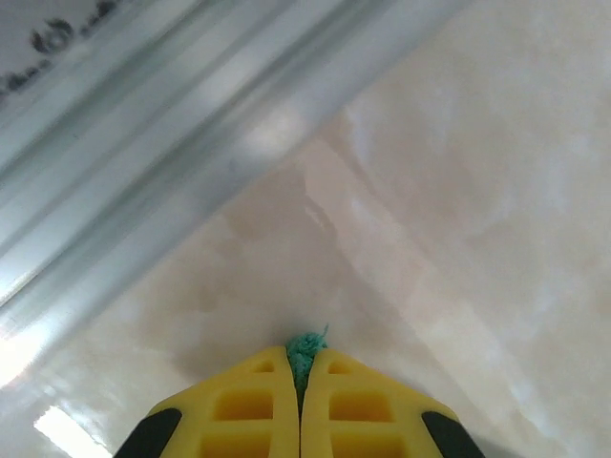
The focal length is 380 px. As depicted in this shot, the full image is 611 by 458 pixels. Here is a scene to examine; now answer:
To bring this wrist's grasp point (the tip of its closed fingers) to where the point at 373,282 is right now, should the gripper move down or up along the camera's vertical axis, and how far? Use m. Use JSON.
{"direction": "up", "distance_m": 0.021}

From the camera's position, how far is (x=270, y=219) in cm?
9.2

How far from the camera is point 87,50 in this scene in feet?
0.34

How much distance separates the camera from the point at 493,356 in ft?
0.34

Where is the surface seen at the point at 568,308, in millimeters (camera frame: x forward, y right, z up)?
(106, 77, -22)

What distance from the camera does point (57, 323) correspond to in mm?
92

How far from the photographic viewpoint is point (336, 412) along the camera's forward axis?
0.236 feet

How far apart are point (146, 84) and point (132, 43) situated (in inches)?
0.55

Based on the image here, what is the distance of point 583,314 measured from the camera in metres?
0.11

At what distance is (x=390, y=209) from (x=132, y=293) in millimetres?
67

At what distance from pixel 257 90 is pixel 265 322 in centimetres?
6.1

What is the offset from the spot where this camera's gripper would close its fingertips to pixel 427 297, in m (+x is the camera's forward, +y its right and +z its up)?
(0.006, 0.033, 0.017)

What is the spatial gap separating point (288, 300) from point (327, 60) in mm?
65

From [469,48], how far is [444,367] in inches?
3.33

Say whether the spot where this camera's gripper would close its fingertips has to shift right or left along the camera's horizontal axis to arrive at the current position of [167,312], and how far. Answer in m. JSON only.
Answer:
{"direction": "left", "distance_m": 0.033}

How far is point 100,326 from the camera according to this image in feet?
0.29

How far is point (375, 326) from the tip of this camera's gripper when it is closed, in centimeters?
2.2

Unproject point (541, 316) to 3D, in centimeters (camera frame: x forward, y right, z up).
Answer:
(10.5, 6.9, -2.4)

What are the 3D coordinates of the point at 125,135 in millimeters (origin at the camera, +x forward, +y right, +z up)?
(98, -45, 25)

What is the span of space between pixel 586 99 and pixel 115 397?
14.5cm

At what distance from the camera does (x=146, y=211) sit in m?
0.10

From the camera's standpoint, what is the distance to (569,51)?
9.9 centimetres
